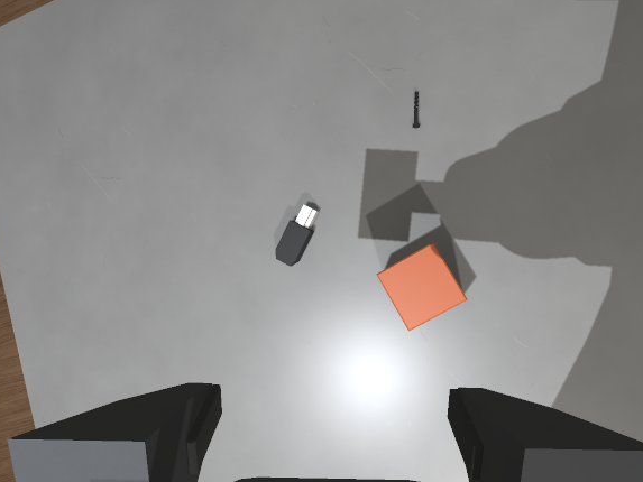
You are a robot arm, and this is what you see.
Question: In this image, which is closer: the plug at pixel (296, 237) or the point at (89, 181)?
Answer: The plug at pixel (296, 237).

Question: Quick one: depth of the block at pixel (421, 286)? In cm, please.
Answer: Approximately 29.6 centimeters.

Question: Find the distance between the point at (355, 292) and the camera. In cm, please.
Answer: Approximately 34.9 centimeters.

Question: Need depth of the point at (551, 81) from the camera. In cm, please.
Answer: Approximately 32.4 centimeters.

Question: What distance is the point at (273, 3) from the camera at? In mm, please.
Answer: Approximately 377 millimeters.

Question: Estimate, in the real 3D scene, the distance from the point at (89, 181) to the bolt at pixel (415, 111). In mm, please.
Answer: Approximately 285 millimeters.

